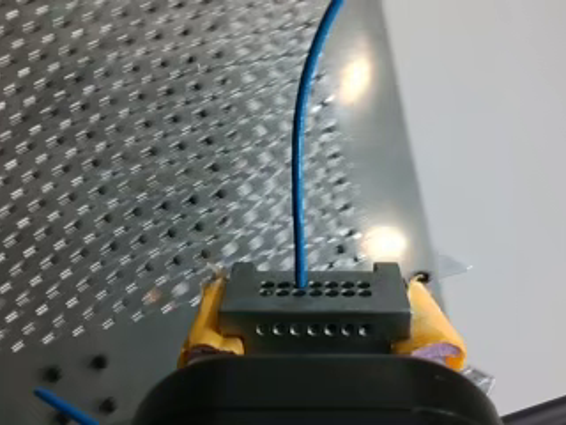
[request] How far does pixel (154,144) lie from the point of view of this shot?
[reply] 15.3 inches from the camera.
[request] In this picture, how far from the camera is pixel (216,38)?
[reply] I'd say 15.6 inches.
[request] Find the real distance, not the image one, between pixel (460,273) and pixel (506,401).
[reply] 4.5 inches or so.
